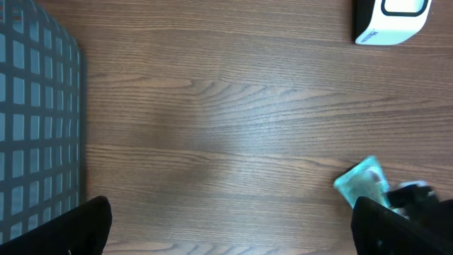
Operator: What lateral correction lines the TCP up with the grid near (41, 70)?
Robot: left 214 millimetres
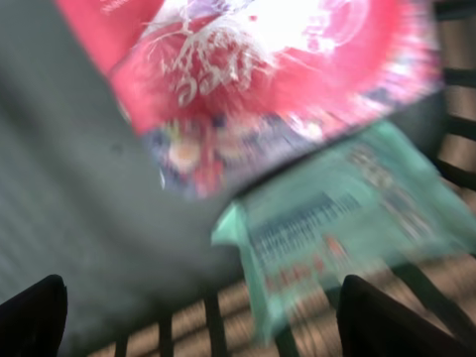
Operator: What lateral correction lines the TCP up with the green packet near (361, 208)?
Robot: right 90 millimetres
